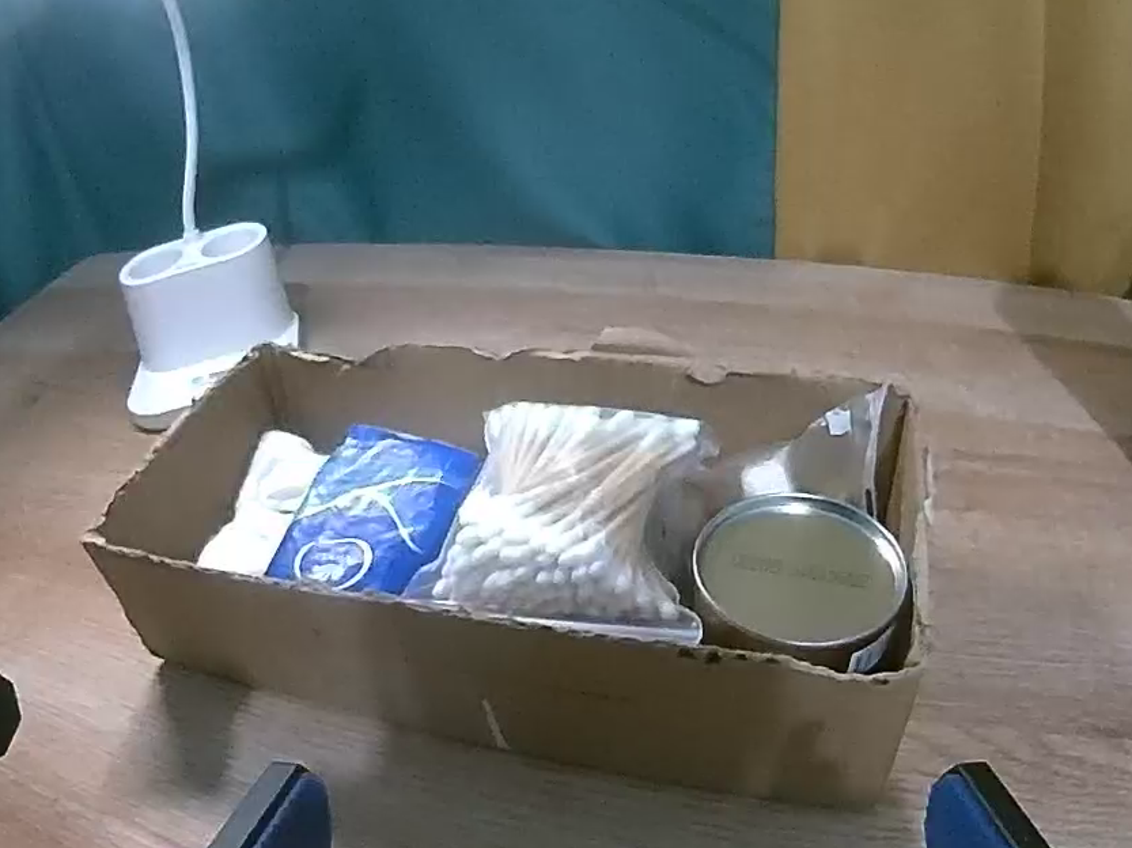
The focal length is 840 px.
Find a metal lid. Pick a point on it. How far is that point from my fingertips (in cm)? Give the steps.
Where the fingertips would meet: pixel (636, 769), depth ≈ 12.9 cm
Metal lid: pixel (801, 571), depth ≈ 20.7 cm
Ahead = object depth − fingertip depth = 20.7 − 12.9 = 7.8 cm
Right of the fingertips ≈ 4.2 cm
Down from the fingertips ≈ -2.8 cm
Distance = √(ahead² + right² + down²) = √(7.8² + 4.2² + (-2.8)²) = 9.3 cm
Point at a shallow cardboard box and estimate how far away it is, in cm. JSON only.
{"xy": [710, 718], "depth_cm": 20.2}
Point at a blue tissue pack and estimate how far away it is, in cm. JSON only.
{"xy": [378, 510], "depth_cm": 25.7}
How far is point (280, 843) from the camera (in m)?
0.089
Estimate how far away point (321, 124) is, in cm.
49.4
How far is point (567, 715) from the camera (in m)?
0.217
